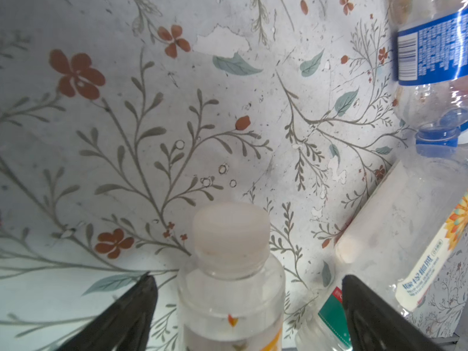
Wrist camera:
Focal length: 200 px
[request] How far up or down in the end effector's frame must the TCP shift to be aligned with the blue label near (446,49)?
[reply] The TCP, moving up or down in gripper coordinates to center on the blue label near (446,49), needs to go 9.9 centimetres up.
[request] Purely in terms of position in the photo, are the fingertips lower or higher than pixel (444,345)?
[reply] The fingertips are higher in the photo.
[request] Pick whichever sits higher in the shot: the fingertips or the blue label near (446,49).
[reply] In the shot, the blue label near (446,49) appears higher than the fingertips.
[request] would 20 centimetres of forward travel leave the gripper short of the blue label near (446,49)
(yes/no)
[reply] No.
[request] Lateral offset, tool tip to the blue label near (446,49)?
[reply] 14.5 centimetres to the right to line up with the blue label near (446,49).
